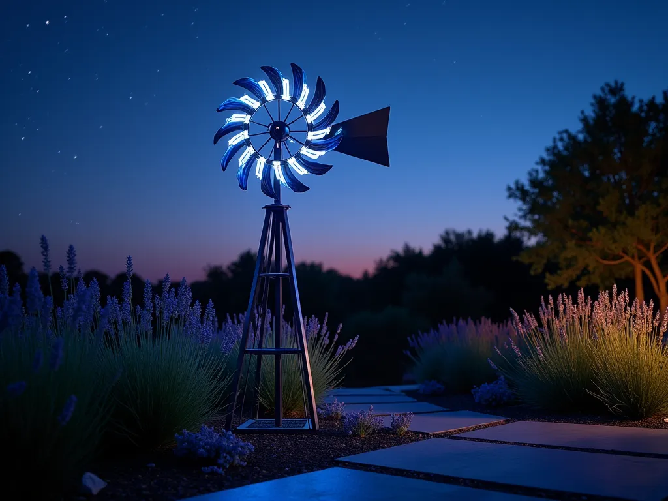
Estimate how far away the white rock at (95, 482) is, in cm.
230.1
